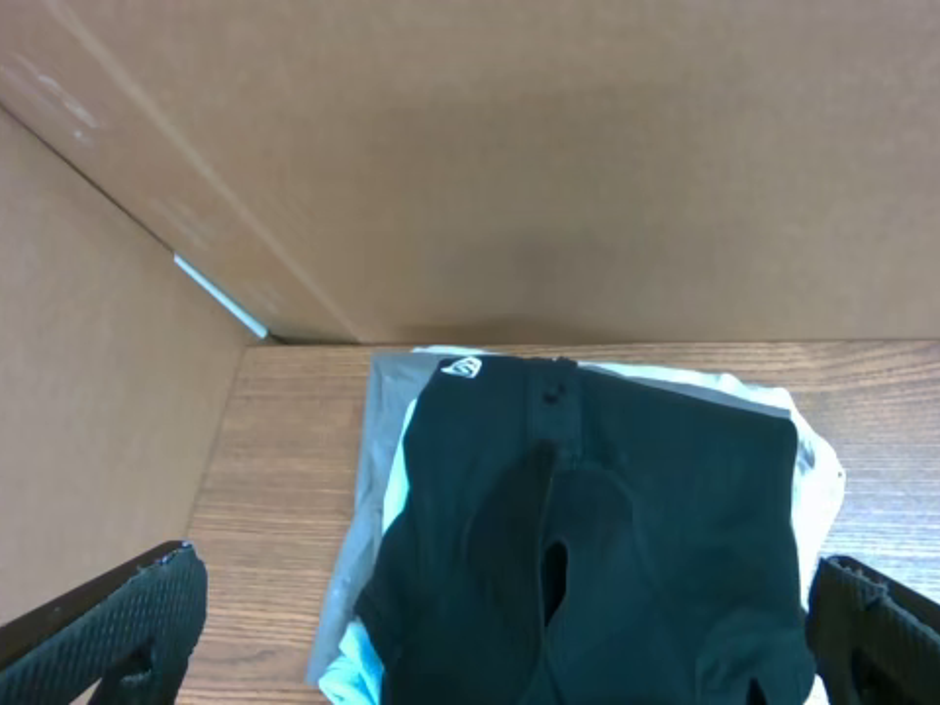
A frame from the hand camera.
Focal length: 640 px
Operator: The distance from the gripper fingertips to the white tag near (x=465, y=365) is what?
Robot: Around 291 mm.
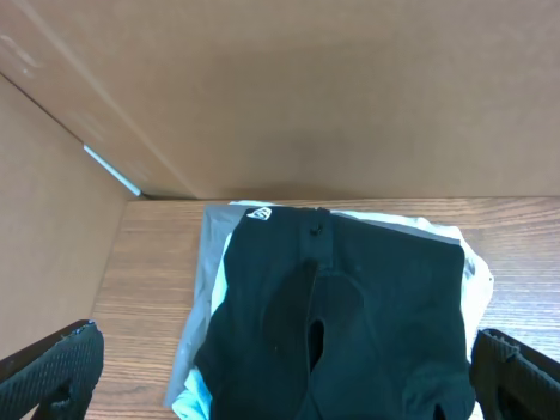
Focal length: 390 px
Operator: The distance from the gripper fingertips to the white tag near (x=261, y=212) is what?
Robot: Around 292 mm.
